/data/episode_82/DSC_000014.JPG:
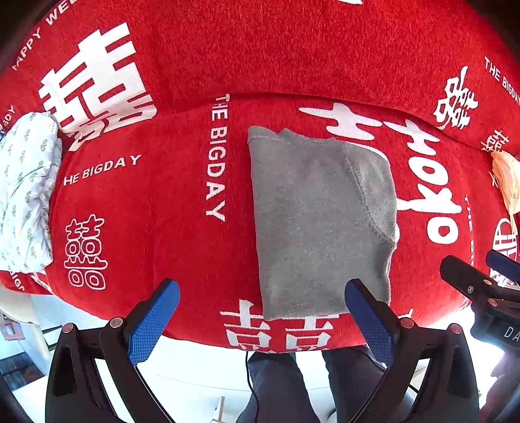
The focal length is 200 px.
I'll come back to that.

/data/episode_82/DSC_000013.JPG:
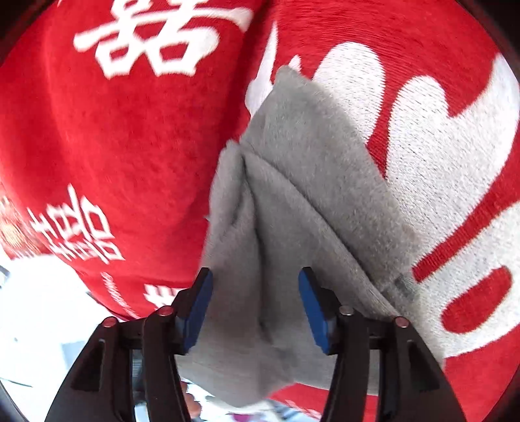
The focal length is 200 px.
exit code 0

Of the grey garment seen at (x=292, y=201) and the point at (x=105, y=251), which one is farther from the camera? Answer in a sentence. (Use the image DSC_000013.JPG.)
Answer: The point at (x=105, y=251) is deeper.
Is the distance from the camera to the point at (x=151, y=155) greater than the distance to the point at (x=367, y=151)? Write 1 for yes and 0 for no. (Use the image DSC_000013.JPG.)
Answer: 1
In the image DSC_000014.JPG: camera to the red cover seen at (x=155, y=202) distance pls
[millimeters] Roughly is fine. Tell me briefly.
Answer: Roughly 354 mm from the viewpoint.
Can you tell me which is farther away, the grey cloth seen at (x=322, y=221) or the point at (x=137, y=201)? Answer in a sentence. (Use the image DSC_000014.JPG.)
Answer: The farther one is the point at (x=137, y=201).
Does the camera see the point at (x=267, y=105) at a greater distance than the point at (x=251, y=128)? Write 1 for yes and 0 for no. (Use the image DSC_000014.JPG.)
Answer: 1
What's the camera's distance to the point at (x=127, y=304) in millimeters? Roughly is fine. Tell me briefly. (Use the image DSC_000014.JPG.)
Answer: About 321 mm.
